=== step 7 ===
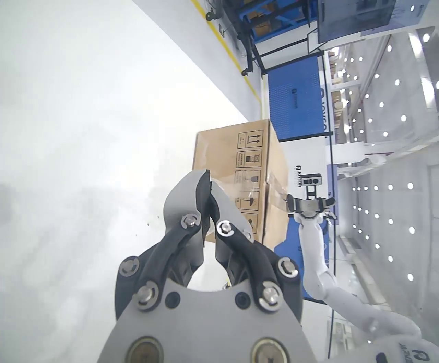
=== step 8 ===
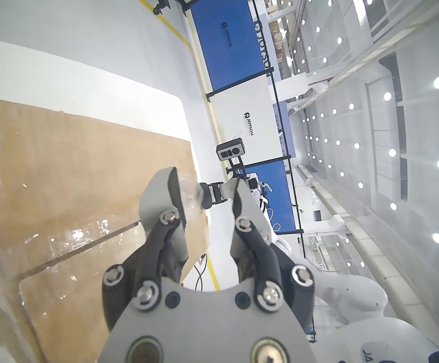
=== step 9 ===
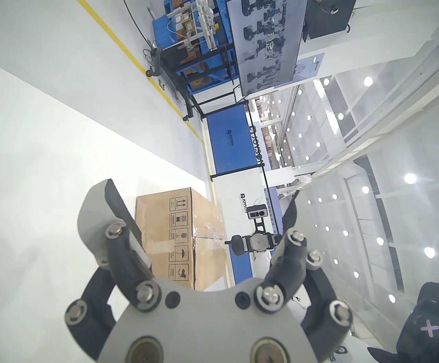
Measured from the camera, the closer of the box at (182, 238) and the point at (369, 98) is the box at (182, 238).
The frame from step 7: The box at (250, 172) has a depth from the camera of 0.29m.
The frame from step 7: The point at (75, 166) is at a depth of 0.18m.
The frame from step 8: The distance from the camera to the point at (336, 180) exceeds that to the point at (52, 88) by 5.38m.
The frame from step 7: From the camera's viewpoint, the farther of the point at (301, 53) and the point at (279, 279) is the point at (301, 53).
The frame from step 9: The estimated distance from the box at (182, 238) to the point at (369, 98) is 5.15m.
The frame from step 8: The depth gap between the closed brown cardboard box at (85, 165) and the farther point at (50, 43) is 0.62m.
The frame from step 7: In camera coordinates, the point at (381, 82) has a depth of 3.20m.
